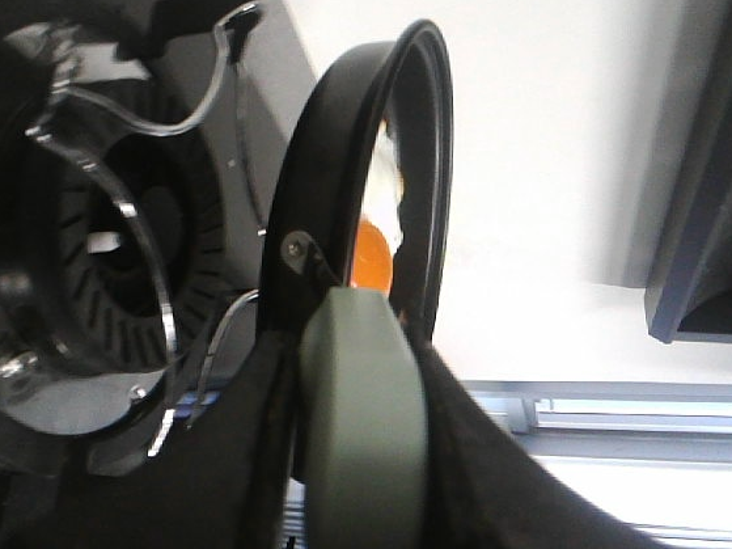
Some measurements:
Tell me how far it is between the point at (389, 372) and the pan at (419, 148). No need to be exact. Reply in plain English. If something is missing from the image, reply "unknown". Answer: They're about 19 cm apart.
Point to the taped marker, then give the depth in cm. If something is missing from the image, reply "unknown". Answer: unknown
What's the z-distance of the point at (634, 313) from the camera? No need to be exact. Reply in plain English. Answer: Around 90 cm.
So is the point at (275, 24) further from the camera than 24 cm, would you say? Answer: yes
